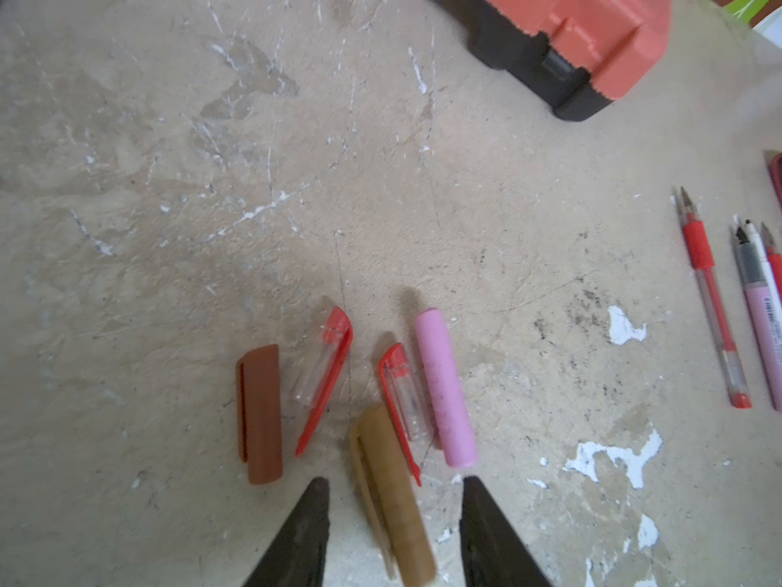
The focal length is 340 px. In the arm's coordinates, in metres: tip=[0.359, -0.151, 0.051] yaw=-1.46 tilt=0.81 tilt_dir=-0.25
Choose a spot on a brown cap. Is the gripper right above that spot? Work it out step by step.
Brown cap: at (259, 415)
Spot straight below the gripper: (362, 480)
Error right in the picture ≈ -0.037 m
Error up in the picture ≈ 0.022 m
Picture right, in the arm's axes = (cos(yaw), sin(yaw)) = (cos(-1.46), sin(-1.46)) = (0.111, -0.994)
Picture up, in the arm's axes = (-sin(yaw), cos(yaw)) = (0.994, 0.111)
Move = error right · picture right + error up · picture up = -0.037 · (0.111, -0.994) + 0.022 · (0.994, 0.111) = (0.018, 0.039) m
Goal = tip + move = (0.359, -0.151) + (0.018, 0.039) = (0.377, -0.112) m
Length of the move = √(0.018² + 0.039²) = 0.043 m
Lined up (within 0.02 m)? 0.043 ≥ 0.02, so no
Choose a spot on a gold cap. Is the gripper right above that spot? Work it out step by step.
Gold cap: at (393, 511)
Spot straight below the gripper: (362, 480)
Error right in the picture ≈ 0.011 m
Error up in the picture ≈ -0.009 m
Picture right, in the arm's axes = (cos(yaw), sin(yaw)) = (cos(-1.46), sin(-1.46)) = (0.111, -0.994)
Picture up, in the arm's axes = (-sin(yaw), cos(yaw)) = (0.994, 0.111)
Move = error right · picture right + error up · picture up = 0.011 · (0.111, -0.994) + (-0.009) · (0.994, 0.111) = (-0.008, -0.012) m
Goal = tip + move = (0.359, -0.151) + (-0.008, -0.012) = (0.351, -0.163) m
Length of the move = √((-0.008)² + (-0.012)²) = 0.014 m
Lined up (within 0.02 m)? 0.014 < 0.02, so yes
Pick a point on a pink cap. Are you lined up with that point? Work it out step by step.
Pink cap: at (444, 388)
Spot straight below the gripper: (362, 480)
Error right in the picture ≈ 0.030 m
Error up in the picture ≈ 0.031 m
Picture right, in the arm's axes = (cos(yaw), sin(yaw)) = (cos(-1.46), sin(-1.46)) = (0.111, -0.994)
Picture up, in the arm's axes = (-sin(yaw), cos(yaw)) = (0.994, 0.111)
Move = error right · picture right + error up · picture up = 0.030 · (0.111, -0.994) + 0.031 · (0.994, 0.111) = (0.034, -0.026) m
Goal = tip + move = (0.359, -0.151) + (0.034, -0.026) = (0.393, -0.177) m
Length of the move = √(0.034² + (-0.026)²) = 0.043 m
Lined up (within 0.02 m)? 0.043 ≥ 0.02, so no
